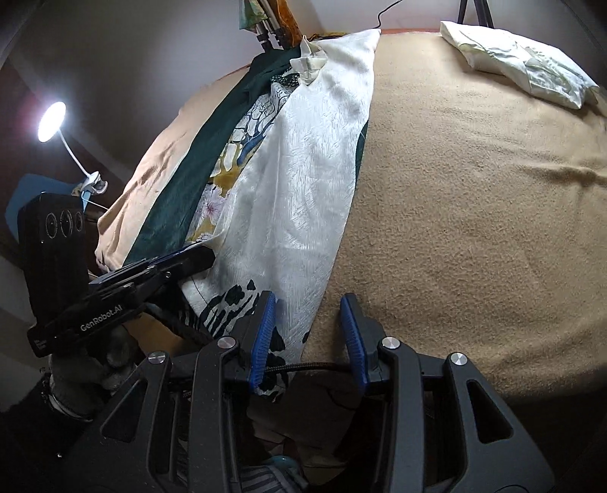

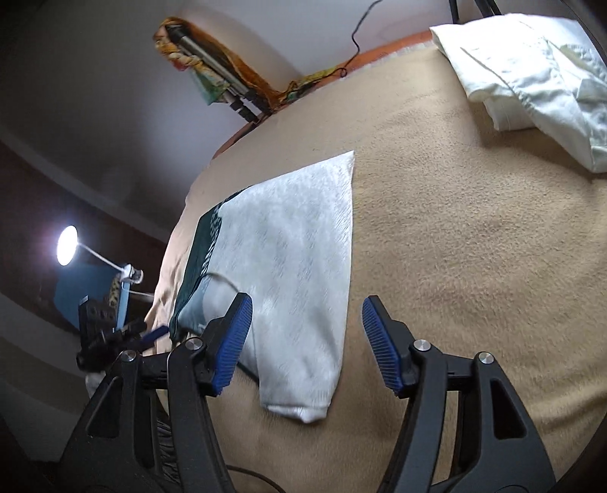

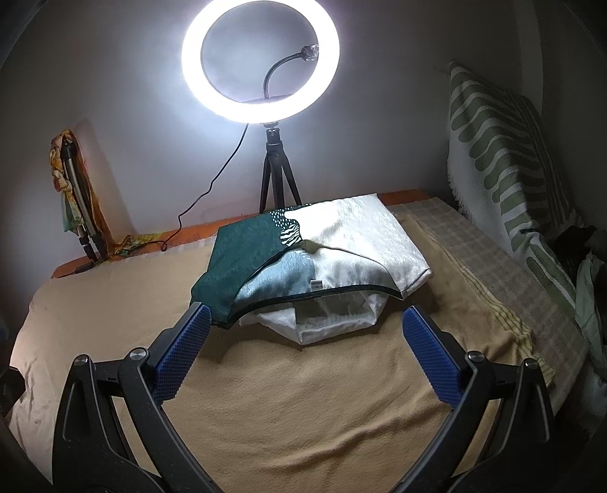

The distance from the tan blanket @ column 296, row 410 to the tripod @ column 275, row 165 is 40.2cm.
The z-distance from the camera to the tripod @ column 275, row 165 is 43.5cm.
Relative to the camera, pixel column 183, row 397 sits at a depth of 20.6cm.
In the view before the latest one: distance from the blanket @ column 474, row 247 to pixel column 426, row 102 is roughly 14.3cm
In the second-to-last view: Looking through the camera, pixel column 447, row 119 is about 14.1cm away.
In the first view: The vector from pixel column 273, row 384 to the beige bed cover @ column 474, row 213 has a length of 15.7cm.
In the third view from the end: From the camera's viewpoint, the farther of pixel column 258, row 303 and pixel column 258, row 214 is pixel column 258, row 214.
